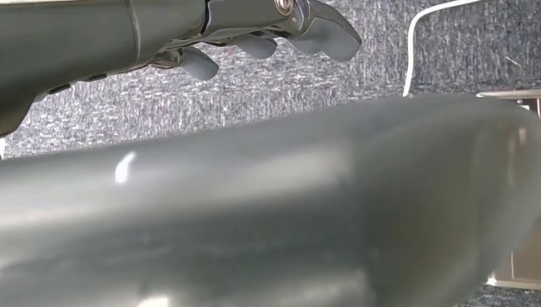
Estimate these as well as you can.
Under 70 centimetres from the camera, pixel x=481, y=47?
Yep
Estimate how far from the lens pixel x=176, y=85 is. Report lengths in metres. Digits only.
0.559
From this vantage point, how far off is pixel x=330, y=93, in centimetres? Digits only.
47.3
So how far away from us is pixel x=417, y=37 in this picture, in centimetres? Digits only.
45.1
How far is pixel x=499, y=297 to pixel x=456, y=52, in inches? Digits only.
10.9
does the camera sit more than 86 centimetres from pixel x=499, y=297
Nope
